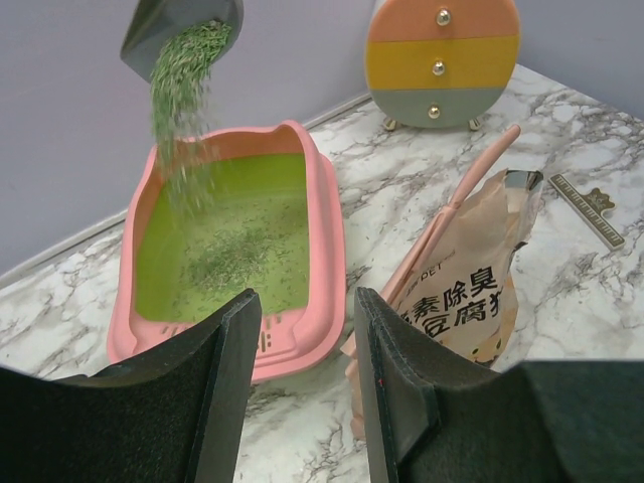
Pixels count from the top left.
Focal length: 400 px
To line the gripper up with the grey metal scoop, it needs to move 135 millimeters left.
In the gripper's forward direction, the gap from the tips to the grey metal scoop measures 291 millimeters.
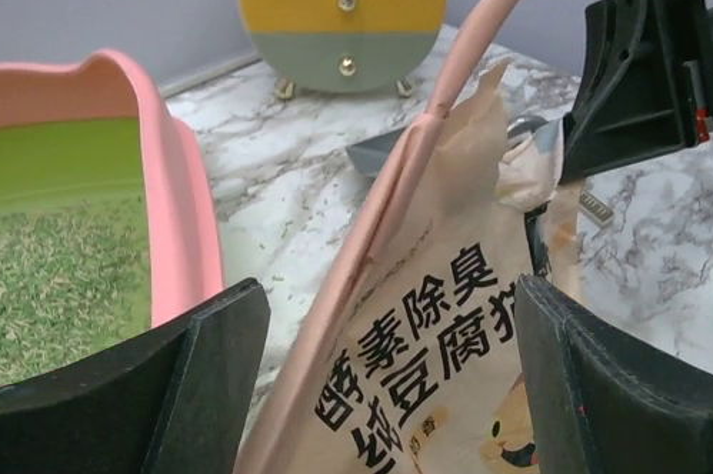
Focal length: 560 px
To line the gripper up with the printed litter pouch, it needs to move 7 millimeters right.
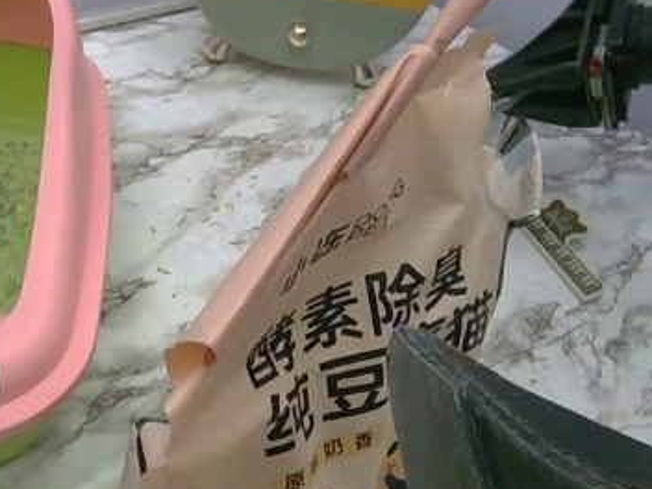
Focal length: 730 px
To line the gripper up with the beige pouch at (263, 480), it needs to move 21 millimeters right.
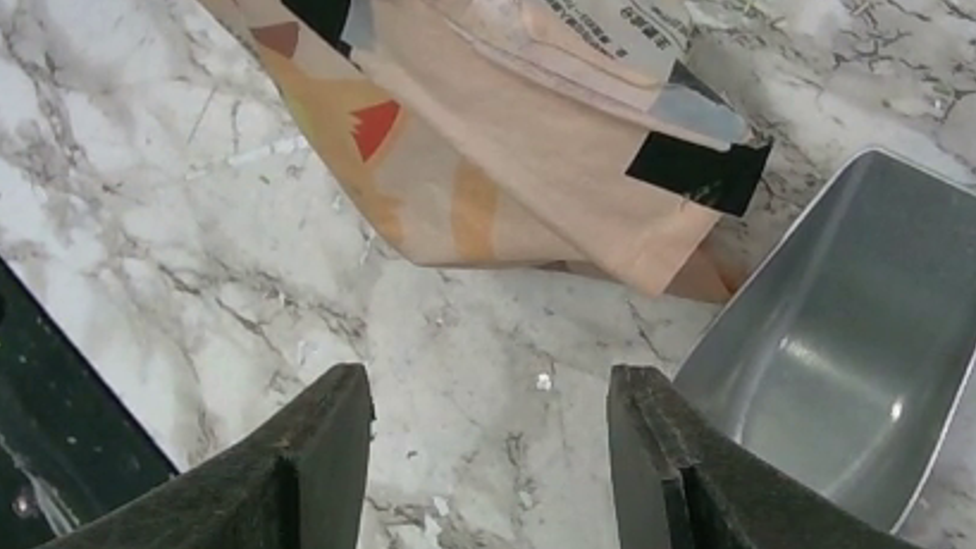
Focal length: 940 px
To line the gripper up with the grey metal scoop, it needs to move 110 millimeters right.
